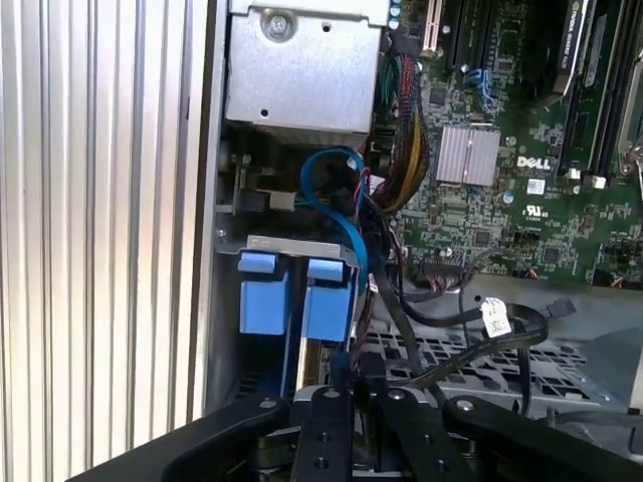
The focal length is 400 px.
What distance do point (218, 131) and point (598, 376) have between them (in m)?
0.301

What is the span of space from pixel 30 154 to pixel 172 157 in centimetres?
12.3

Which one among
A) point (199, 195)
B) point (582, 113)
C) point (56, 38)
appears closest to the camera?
point (199, 195)

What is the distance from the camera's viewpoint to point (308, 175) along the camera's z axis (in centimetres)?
24.7

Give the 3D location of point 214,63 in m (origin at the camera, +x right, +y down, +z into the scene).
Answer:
(-0.044, -0.075, 0.162)

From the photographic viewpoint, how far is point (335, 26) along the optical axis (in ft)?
0.533

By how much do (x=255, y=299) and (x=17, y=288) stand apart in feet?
0.973

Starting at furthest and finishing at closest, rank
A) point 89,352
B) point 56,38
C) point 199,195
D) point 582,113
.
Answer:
point 89,352, point 56,38, point 582,113, point 199,195

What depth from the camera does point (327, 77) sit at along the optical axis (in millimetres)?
166

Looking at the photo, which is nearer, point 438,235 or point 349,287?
point 349,287

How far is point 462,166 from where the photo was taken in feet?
0.988

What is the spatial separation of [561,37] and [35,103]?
1.299 ft

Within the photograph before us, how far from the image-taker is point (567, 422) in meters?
0.220

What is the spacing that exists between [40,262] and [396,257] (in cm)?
31.4

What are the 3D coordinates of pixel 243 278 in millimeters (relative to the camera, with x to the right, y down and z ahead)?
(-38, 16, 190)

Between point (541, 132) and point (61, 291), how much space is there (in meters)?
0.428

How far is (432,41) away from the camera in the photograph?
28.3cm

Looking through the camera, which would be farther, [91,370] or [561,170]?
[91,370]

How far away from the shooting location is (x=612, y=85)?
0.912 ft

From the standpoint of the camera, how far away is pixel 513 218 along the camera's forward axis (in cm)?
31.5

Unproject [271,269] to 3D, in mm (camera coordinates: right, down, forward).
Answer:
(-24, 11, 185)

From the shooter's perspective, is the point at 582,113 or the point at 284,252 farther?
the point at 582,113

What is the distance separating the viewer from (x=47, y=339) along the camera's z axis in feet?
1.194
